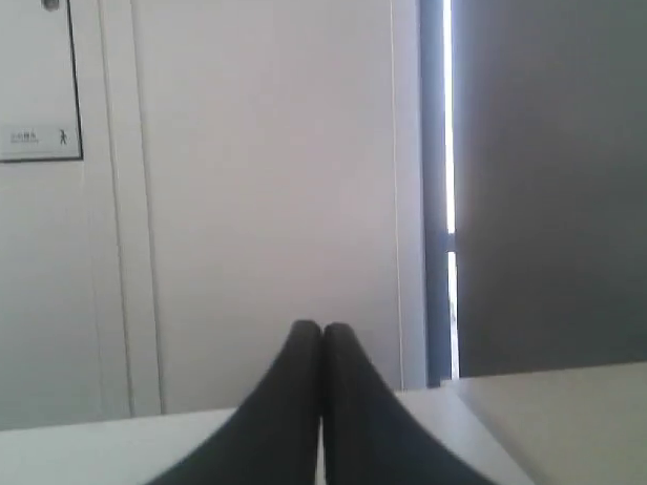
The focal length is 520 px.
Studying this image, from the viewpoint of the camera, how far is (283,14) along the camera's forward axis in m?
1.036

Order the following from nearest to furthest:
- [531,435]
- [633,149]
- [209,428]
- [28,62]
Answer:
1. [531,435]
2. [209,428]
3. [633,149]
4. [28,62]

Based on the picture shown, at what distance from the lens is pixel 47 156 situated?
3.377 feet

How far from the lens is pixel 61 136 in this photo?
1030mm

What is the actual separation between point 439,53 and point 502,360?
634 mm

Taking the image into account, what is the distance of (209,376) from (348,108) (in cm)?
62.5

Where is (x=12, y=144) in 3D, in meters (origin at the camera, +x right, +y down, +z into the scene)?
(-0.613, -0.194, 1.021)

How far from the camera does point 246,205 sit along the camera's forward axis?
3.489 feet

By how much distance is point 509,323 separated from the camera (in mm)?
1017

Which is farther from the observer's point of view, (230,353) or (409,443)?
(230,353)

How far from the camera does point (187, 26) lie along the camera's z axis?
102.5 centimetres

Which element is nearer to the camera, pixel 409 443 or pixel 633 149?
pixel 409 443

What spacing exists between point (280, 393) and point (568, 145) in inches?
37.78

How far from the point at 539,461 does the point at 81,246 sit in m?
0.891

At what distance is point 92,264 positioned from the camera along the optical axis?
3.449 feet

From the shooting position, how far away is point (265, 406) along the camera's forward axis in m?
0.083

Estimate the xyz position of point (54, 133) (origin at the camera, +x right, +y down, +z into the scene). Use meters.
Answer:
(-0.535, -0.216, 1.028)

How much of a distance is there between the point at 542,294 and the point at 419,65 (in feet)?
1.689

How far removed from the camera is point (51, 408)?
3.518 feet

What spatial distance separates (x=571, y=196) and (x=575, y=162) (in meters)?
0.061

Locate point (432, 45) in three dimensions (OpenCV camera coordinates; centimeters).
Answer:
(22.4, -40.7, 106.0)

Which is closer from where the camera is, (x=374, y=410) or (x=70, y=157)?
(x=374, y=410)

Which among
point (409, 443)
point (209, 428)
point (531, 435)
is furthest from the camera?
point (209, 428)
